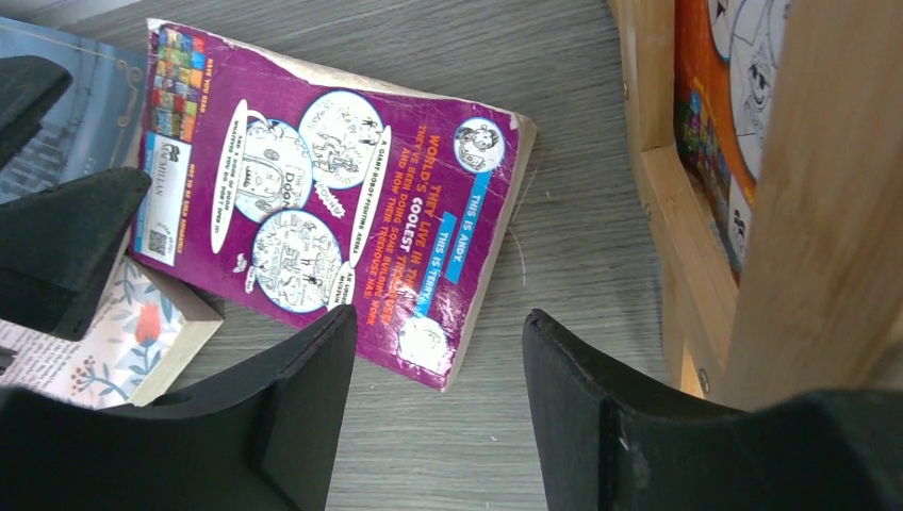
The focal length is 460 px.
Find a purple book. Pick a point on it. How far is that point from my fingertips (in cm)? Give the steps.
Where the fingertips would meet: pixel (436, 317), depth ≈ 14.9 cm
Purple book: pixel (337, 176), depth ≈ 21.5 cm
Forward = object depth - fingertip depth = 21.5 - 14.9 = 6.6 cm
Right of the fingertips ≈ -4.8 cm
Down from the fingertips ≈ -5.8 cm
Straight-line distance = sqrt(forward^2 + right^2 + down^2) = sqrt(6.6^2 + (-4.8)^2 + (-5.8)^2) = 10.0 cm
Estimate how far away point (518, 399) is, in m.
0.23
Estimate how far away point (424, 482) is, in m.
0.24
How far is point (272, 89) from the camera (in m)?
0.22
